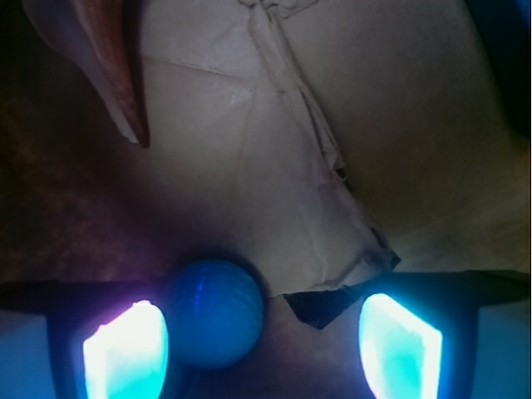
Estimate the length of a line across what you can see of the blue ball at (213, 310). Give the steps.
Physical span ≈ 3.9 cm
Edges: (204, 260), (224, 365)
Span in the image = sqrt((224 - 204)^2 + (365 - 260)^2) = 107 px
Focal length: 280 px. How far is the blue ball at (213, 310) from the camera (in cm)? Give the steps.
Distance = focal length * physical span / span in the image = 280 * 3.9 / 107 = 10.2 cm
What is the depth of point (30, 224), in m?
0.091
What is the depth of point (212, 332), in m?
0.094
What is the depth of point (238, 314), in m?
0.097
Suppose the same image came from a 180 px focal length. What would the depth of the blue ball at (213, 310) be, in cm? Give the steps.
Distance = focal length * physical span / span in the image = 180 * 3.9 / 107 = 6.6 cm
